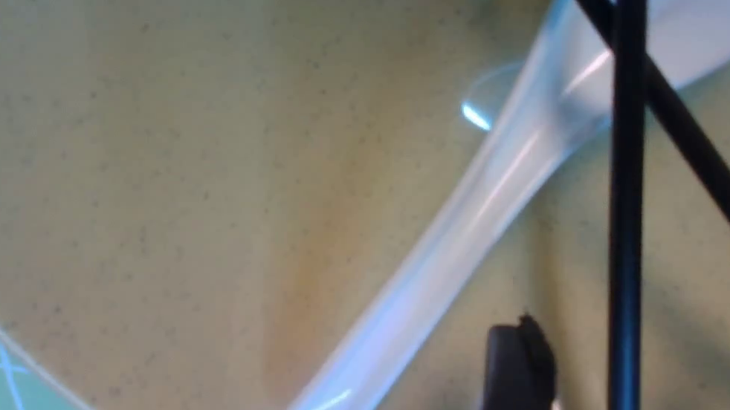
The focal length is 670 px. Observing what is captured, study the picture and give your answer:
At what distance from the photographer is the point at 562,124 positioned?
14.8cm

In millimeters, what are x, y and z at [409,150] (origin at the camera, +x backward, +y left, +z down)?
(-162, -11, -13)

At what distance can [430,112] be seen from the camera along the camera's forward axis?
15.8 centimetres

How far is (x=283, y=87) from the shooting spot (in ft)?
0.507

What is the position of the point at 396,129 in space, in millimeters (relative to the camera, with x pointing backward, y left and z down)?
(-160, -8, -18)

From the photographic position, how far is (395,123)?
16.0 centimetres

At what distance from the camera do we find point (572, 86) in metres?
0.145

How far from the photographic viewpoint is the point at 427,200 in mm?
167

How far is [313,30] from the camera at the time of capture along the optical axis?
149 mm

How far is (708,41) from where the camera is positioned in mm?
135

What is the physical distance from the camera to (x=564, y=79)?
0.477 ft
